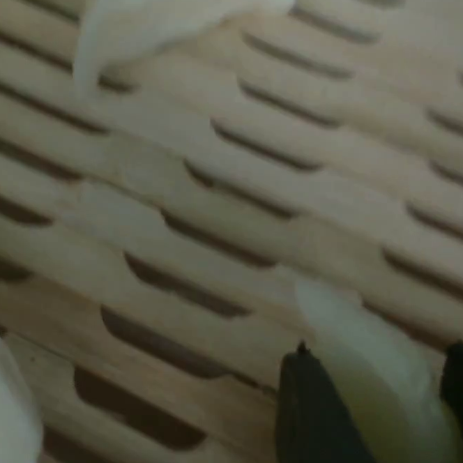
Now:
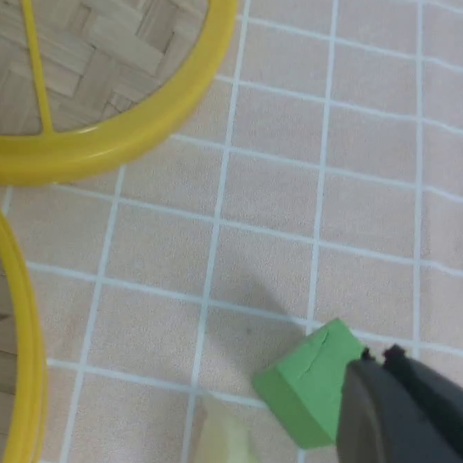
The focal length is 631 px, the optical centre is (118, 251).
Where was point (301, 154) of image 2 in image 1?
out of view
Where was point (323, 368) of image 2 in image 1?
out of view
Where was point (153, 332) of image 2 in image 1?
out of view
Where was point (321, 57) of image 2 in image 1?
out of view
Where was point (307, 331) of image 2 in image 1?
out of view
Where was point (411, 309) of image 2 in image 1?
out of view
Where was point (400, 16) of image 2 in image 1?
out of view
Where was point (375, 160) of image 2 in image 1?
out of view
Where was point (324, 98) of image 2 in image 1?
out of view
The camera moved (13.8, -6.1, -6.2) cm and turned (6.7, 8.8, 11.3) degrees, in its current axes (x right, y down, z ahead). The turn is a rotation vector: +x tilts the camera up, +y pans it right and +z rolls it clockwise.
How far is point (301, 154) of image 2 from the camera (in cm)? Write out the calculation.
Same point in image 1: out of view, so can't triangulate
Depth ≈ 31.5 cm
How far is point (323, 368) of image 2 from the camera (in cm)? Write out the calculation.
Same point in image 1: out of view, so can't triangulate
Depth ≈ 24.1 cm
